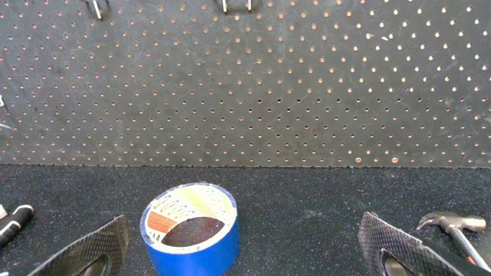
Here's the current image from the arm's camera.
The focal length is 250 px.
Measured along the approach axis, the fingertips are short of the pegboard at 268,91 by 24 centimetres.
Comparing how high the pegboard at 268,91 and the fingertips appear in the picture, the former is higher.
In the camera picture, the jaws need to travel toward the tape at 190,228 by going down.
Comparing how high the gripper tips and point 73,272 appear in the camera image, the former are higher.
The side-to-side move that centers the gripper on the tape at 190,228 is 6 centimetres left.
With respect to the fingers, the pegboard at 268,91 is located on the right.
